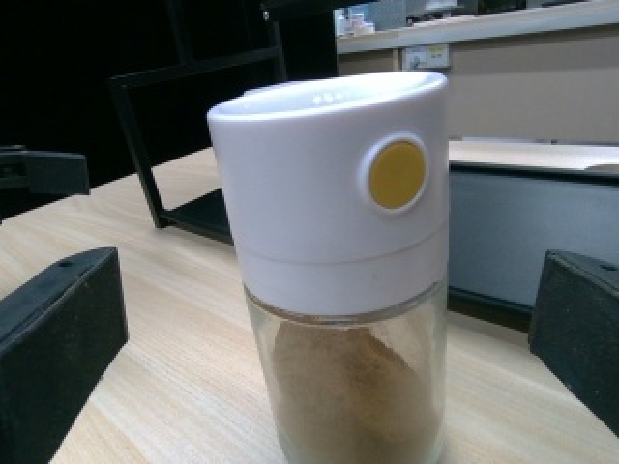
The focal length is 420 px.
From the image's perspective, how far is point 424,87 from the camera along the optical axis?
9.8cm

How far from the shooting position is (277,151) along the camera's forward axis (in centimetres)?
9.5

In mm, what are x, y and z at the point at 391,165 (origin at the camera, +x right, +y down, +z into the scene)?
(19, -15, 97)

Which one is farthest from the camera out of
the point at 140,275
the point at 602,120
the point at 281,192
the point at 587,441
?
the point at 602,120

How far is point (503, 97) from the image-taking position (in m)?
1.52

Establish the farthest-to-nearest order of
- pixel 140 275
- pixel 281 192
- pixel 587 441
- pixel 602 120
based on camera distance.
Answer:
pixel 602 120 > pixel 140 275 > pixel 587 441 > pixel 281 192

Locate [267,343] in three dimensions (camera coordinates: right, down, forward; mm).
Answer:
(-13, 35, 131)

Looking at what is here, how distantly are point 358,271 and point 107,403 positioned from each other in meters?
0.17

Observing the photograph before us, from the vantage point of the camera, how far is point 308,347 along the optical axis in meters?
0.12

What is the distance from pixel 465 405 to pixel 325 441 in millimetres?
79

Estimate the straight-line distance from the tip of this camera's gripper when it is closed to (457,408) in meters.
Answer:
0.12

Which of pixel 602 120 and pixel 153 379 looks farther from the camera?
pixel 602 120

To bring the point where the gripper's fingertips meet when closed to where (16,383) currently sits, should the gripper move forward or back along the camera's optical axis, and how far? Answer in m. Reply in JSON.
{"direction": "back", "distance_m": 0.055}

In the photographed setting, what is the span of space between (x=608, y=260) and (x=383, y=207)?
0.24 metres

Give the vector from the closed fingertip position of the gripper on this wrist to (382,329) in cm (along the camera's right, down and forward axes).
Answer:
(1.8, 2.1, 0.6)

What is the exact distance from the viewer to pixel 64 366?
7.0 centimetres

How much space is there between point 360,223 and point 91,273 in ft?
0.20

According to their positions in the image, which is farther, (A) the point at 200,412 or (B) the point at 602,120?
(B) the point at 602,120

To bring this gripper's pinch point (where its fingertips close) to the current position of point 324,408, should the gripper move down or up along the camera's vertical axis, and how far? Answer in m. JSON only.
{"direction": "down", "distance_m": 0.049}

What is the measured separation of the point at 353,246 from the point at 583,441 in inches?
5.39

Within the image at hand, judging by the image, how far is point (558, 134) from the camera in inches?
58.66

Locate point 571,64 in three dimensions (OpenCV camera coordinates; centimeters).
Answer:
(83.0, -53.2, 137.7)

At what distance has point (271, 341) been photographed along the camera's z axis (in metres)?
0.13

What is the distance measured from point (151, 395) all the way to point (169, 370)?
17mm

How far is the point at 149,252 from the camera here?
0.37 metres

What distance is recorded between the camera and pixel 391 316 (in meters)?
0.12

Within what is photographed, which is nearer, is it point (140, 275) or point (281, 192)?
point (281, 192)
